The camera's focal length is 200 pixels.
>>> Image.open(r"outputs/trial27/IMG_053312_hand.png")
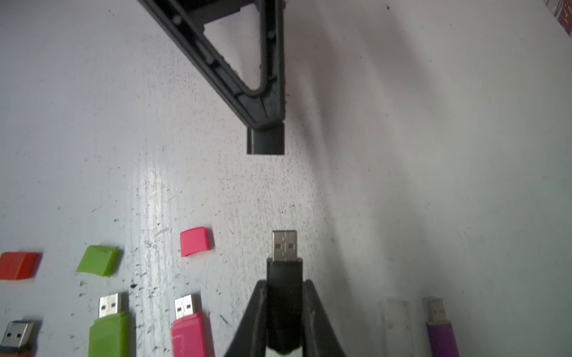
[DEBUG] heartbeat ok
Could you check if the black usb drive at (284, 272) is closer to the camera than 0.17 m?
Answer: yes
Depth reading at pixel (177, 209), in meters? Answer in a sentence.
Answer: It's 0.161 m away.
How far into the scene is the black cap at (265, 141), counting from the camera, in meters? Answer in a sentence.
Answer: The camera is 0.083 m from the black cap at (265, 141).
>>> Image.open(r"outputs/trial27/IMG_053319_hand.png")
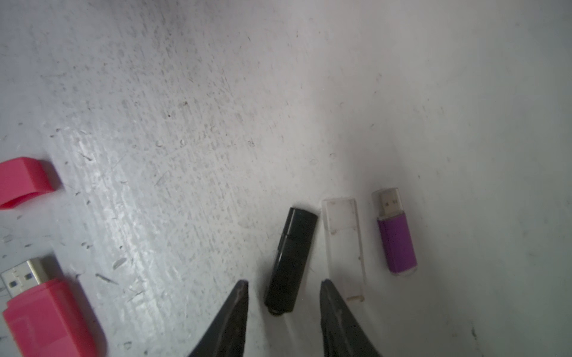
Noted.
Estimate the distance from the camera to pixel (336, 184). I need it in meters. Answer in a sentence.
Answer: I'd say 0.125 m.
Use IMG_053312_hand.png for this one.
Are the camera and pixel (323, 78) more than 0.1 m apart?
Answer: yes
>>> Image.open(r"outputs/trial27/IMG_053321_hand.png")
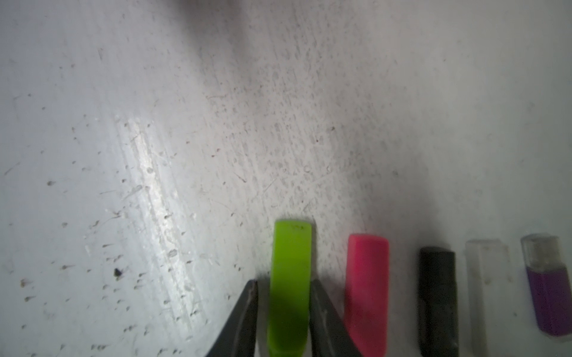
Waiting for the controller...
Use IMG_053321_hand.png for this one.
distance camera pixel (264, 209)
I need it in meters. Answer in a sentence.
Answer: It's roughly 0.102 m from the lens.
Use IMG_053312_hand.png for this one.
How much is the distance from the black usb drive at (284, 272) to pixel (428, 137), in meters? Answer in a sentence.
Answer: The distance is about 0.203 m.
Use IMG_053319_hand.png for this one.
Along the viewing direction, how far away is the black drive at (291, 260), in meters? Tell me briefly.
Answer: Estimated at 0.108 m.
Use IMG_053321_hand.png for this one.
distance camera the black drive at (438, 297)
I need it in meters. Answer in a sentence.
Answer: That's 0.099 m.
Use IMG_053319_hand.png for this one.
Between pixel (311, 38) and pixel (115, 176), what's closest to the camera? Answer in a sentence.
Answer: Pixel (115, 176) is closest.
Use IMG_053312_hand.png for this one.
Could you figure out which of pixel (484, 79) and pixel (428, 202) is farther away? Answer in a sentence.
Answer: It would be pixel (484, 79).
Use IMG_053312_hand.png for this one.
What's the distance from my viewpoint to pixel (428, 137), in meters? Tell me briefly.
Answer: Estimated at 0.206 m.
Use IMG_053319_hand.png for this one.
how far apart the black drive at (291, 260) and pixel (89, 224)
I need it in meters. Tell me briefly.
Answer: Approximately 0.102 m.
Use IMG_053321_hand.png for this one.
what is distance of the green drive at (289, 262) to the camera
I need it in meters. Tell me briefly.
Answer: Maybe 0.093 m.
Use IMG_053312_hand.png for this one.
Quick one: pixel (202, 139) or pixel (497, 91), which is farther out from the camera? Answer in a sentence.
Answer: That would be pixel (497, 91).
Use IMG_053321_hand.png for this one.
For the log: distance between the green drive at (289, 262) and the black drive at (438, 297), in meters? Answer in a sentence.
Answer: The distance is about 0.077 m.
